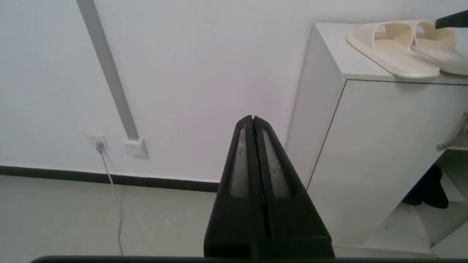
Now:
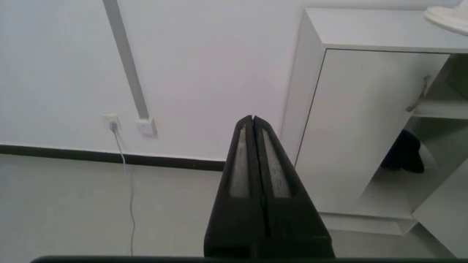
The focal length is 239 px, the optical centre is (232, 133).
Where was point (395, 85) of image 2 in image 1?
[428, 120]
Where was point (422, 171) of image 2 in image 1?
[446, 206]
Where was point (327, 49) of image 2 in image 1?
[347, 80]
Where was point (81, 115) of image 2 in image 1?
[64, 135]
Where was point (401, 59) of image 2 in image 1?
[439, 92]
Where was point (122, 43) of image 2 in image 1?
[105, 59]
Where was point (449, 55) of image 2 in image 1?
out of view
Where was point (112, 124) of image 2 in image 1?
[99, 144]
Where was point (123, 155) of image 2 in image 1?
[110, 177]
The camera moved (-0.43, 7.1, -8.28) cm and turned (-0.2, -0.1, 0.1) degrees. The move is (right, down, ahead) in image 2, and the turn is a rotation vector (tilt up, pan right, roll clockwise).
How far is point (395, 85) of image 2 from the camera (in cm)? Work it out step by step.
In image 1: (428, 120)
Lens distortion: small
With the camera's turn undone = (428, 120) rotated by (0.2, 0.1, -0.1) degrees = (429, 119)
Shift in x = 429 − 395 = 34 px
Pixels from centre = 429 − 232 = 197 px
Depth = (focal length × move right − pixels from centre × move ahead) ÷ shift = (239 × (-0.43) − 197 × (-8.28)) ÷ 34 = (-102.77 − (-1631.16)) ÷ 34 = 1528.39 ÷ 34 = 45.0 cm
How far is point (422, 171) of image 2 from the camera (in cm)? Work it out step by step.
In image 1: (446, 206)
Lens distortion: too large to triangulate
Depth by eye ≈ 65.5 cm
